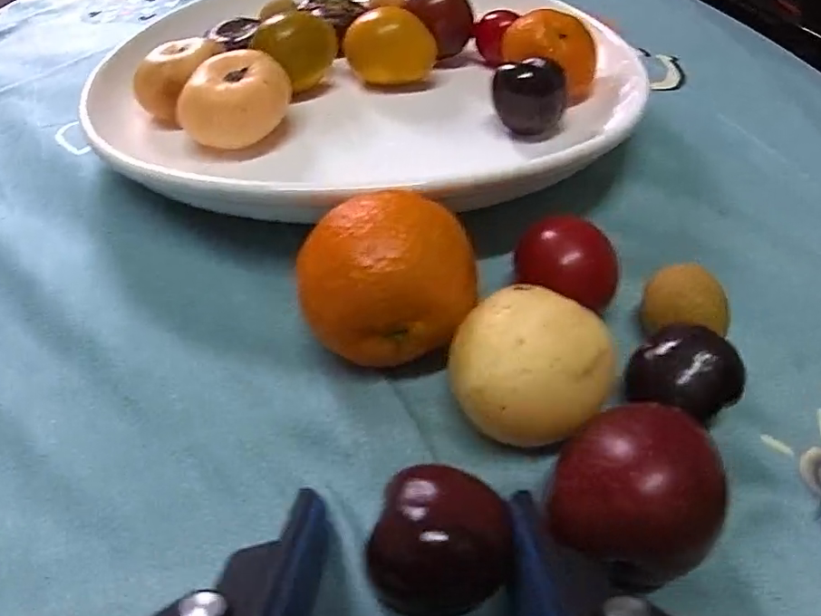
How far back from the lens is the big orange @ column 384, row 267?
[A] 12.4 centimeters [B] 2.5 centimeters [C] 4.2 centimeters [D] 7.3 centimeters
[A] 12.4 centimeters
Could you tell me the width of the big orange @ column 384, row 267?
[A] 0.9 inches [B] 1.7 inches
[B] 1.7 inches
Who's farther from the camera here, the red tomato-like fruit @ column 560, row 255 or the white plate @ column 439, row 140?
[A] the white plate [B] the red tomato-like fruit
[A] the white plate
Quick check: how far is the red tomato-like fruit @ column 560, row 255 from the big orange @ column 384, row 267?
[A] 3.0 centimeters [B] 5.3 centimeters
[B] 5.3 centimeters
